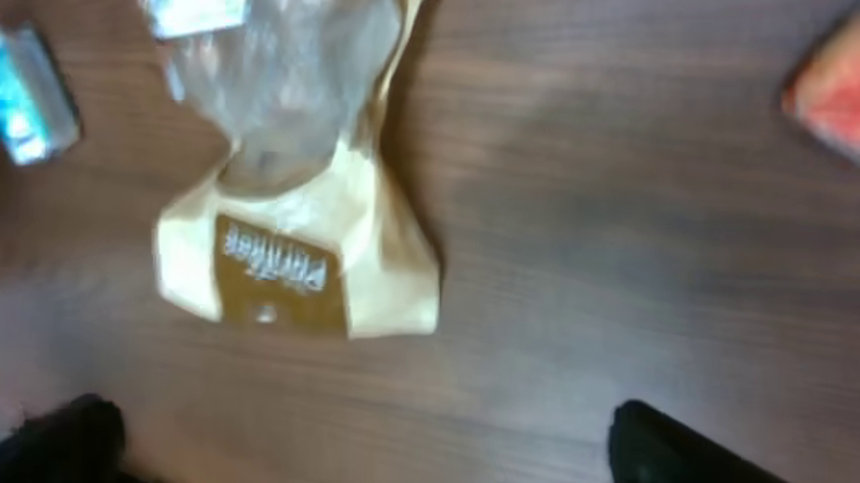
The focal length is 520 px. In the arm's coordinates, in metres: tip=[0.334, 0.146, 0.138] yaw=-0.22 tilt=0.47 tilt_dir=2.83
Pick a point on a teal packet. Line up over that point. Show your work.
Teal packet: at (13, 74)
Spot straight below the gripper: (536, 201)
Error right in the picture ~ -0.310 m
Error up in the picture ~ 0.038 m
Picture right, in the arm's axes = (cos(yaw), sin(yaw)) = (cos(-0.22), sin(-0.22)) = (0.976, -0.218)
Picture up, in the arm's axes = (-sin(yaw), cos(yaw)) = (0.218, 0.976)
Move = error right * picture right + error up * picture up = -0.310 * (0.976, -0.218) + 0.038 * (0.218, 0.976) = (-0.294, 0.105) m
New position = tip + move = (0.334, 0.146) + (-0.294, 0.105) = (0.040, 0.251) m
Distance to move = sqrt((-0.294)**2 + 0.105**2) = 0.312 m
Lined up already (within 0.02 m)? 0.312 >= 0.02, so no
